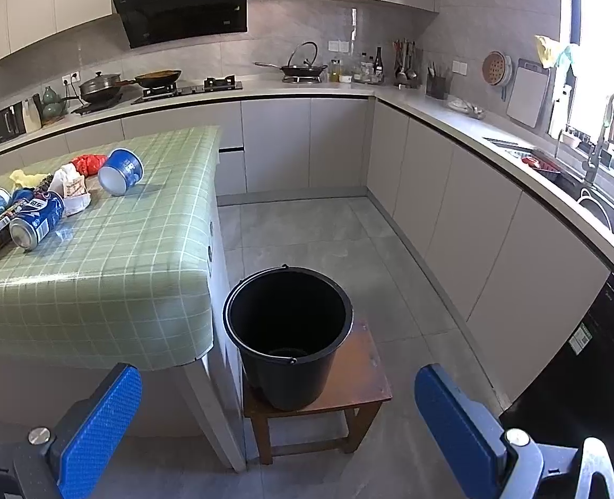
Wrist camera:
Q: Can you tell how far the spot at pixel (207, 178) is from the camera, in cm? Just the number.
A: 61.3
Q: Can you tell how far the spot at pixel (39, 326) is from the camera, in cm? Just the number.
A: 33.2
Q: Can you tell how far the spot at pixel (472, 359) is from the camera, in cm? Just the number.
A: 125.6
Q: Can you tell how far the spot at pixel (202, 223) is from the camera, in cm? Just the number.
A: 47.2
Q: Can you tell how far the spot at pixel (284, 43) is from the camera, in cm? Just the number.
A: 207.1
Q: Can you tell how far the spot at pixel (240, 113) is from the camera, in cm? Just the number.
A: 184.2
